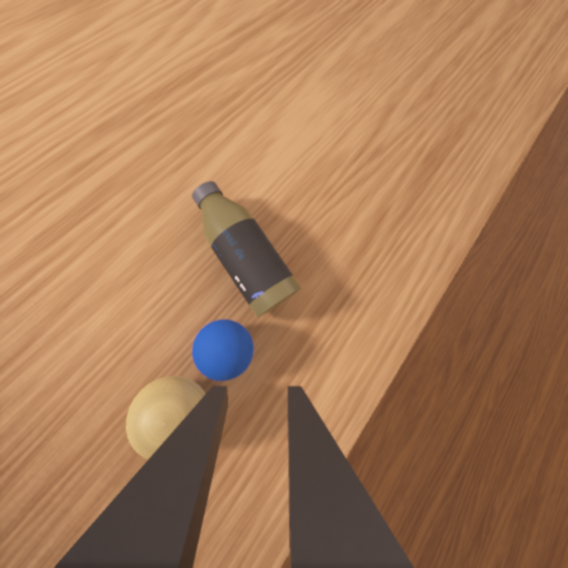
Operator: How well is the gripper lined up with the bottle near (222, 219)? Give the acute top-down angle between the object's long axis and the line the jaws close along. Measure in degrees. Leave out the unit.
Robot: 55
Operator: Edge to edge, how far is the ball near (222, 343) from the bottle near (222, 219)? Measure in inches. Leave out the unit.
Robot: 0.7
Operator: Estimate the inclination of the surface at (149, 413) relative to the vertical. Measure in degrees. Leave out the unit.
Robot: 66
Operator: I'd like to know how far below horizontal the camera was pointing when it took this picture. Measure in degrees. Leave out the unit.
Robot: 71
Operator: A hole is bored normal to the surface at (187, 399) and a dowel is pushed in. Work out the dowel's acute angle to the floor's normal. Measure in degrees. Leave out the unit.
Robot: 43
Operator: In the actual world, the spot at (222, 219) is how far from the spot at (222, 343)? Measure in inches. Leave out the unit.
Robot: 4.6
